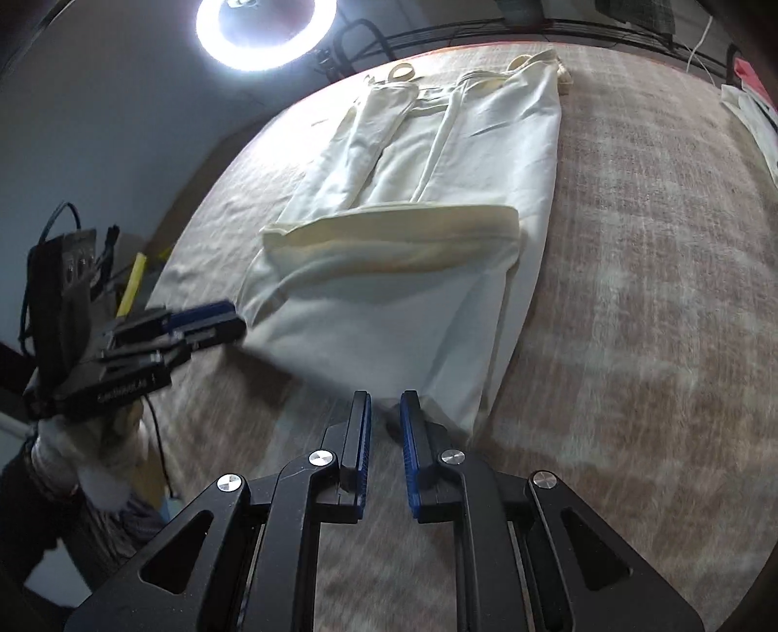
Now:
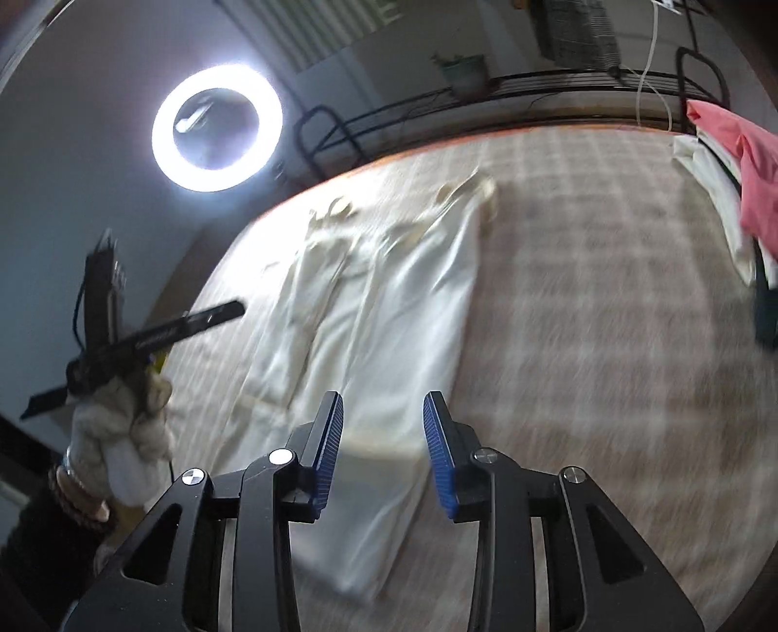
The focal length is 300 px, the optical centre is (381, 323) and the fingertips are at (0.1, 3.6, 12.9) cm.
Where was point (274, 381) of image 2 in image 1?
[327, 199]
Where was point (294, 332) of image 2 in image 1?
[357, 151]
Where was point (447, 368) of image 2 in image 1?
[547, 168]
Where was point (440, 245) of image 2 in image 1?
[523, 88]
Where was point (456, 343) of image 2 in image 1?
[553, 151]
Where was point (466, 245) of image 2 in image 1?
[548, 91]
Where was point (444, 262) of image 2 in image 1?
[529, 99]
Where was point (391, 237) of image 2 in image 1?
[469, 81]
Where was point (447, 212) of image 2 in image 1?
[526, 68]
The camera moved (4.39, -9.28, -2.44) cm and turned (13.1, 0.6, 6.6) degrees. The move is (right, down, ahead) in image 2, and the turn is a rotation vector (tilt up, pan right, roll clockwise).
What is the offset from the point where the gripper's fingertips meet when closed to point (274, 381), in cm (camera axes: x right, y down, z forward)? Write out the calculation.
Match in image 1: (327, 199)
Lens distortion: too large to triangulate
Estimated depth ≈ 25.5 cm
Right of the camera ≈ -9.6 cm
Down from the camera ≈ 5.3 cm
Offset = (right, down, depth) - fingertips = (-9.6, 5.3, 25.5) - (0.1, 3.6, 12.9) = (-9.7, 1.7, 12.6) cm
Is that point where the fingertips would close? no
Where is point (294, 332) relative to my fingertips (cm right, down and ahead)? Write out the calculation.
Match in image 1: (357, 151)
Lens distortion: too large to triangulate
Estimated depth ≈ 27.8 cm
Right of the camera ≈ -8.3 cm
Down from the camera ≈ 0.9 cm
Offset = (right, down, depth) - fingertips = (-8.3, 0.9, 27.8) - (0.1, 3.6, 12.9) = (-8.4, -2.7, 14.9) cm
Is that point where the fingertips would close? no
